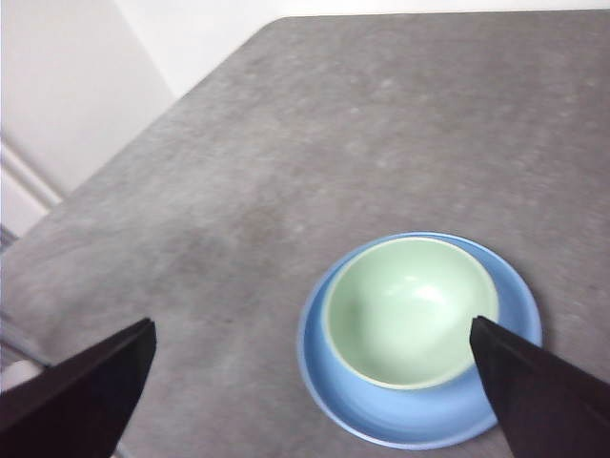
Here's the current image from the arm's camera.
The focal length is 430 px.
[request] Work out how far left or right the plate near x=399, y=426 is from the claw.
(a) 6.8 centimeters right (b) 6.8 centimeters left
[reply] (a)
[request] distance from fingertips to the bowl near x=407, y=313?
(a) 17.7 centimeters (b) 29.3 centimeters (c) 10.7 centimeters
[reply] (b)
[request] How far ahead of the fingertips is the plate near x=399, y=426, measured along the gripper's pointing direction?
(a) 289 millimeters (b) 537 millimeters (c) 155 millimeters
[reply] (c)
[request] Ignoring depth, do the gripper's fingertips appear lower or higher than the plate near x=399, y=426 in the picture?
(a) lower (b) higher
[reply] (b)
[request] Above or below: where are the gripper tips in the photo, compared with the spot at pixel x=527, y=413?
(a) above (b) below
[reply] (a)
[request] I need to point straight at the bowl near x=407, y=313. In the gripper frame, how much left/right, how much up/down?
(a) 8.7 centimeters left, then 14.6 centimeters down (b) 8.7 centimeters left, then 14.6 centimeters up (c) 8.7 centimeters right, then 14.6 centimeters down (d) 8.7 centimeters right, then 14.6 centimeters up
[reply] (c)
